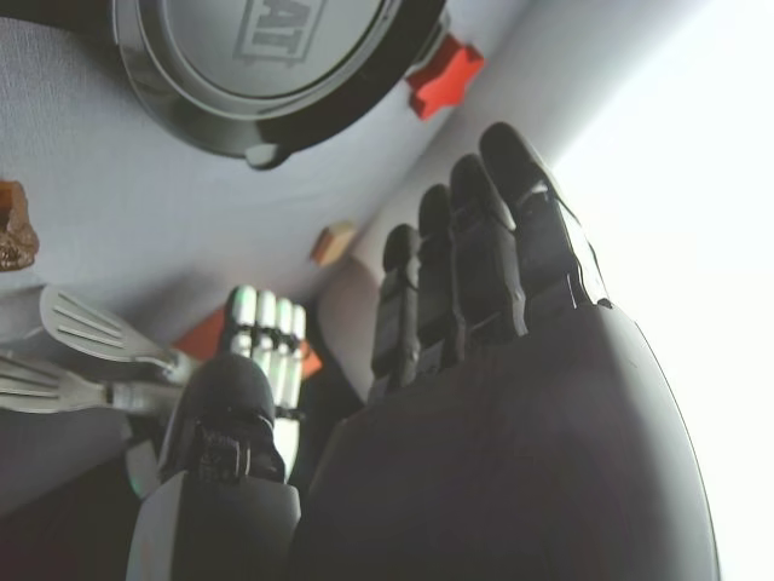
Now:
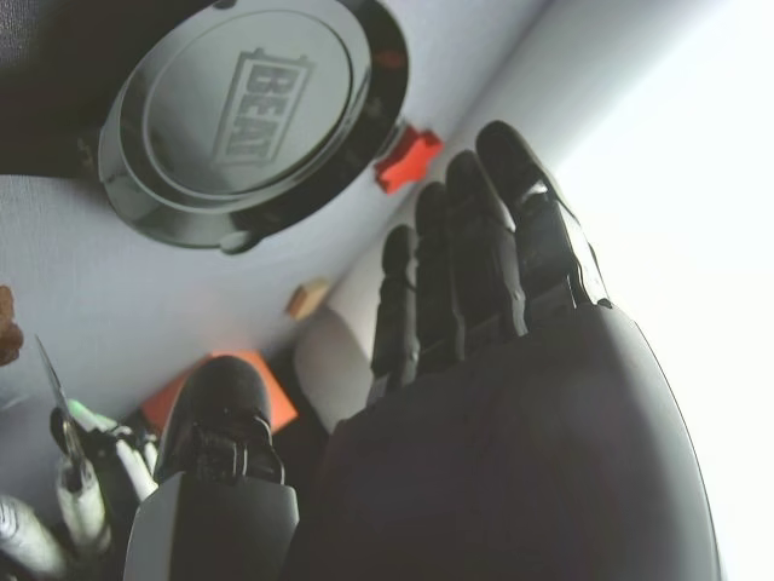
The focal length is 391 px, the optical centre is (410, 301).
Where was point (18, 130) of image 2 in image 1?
out of view
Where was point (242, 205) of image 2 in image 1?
[270, 113]
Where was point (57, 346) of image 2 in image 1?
[80, 268]
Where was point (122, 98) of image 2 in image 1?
out of view
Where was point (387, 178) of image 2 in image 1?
[423, 98]
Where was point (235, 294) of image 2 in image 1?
[260, 228]
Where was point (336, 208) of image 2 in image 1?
[367, 134]
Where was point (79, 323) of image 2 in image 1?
[101, 243]
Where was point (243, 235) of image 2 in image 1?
[271, 149]
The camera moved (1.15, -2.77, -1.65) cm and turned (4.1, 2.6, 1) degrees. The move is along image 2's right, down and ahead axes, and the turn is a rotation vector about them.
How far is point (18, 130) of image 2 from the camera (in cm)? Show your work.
Match in image 1: out of view, so can't triangulate
Estimated depth: about 11.6 cm
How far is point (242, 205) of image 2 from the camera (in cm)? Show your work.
Match in image 1: (270, 113)
Lens distortion: small
Corrected for the turn = (270, 113) rotated by (-4.1, -2.6, -1) degrees = (251, 146)
Shift in y = 146 - 205 = -59 px
Pixels from centre = 146 - 301 = -155 px
Depth = (focal length * move down - pixels from centre * move ahead) / shift = (391 * (-2.77) - (-155) * (-1.65)) / (-59) = (-1083.07 - 255.75) / (-59) = -1338.82 / (-59) = 22.7 cm
